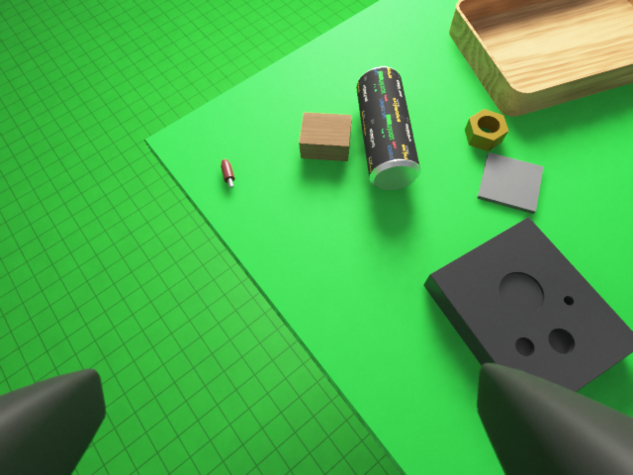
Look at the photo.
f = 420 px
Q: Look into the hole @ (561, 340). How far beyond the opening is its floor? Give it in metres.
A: 0.01 m
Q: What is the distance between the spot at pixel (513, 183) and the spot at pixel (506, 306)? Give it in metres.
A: 0.15 m
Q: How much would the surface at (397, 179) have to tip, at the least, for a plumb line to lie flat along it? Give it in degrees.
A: 0°
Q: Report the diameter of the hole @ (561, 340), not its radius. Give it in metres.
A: 0.02 m
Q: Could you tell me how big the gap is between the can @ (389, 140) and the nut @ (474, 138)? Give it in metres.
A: 0.07 m
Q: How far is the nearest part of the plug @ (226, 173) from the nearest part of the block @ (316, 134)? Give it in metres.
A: 0.08 m
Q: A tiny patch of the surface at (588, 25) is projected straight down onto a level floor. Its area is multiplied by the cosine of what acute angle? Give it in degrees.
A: 0°
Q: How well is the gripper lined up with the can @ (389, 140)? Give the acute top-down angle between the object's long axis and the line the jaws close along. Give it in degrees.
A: 87°
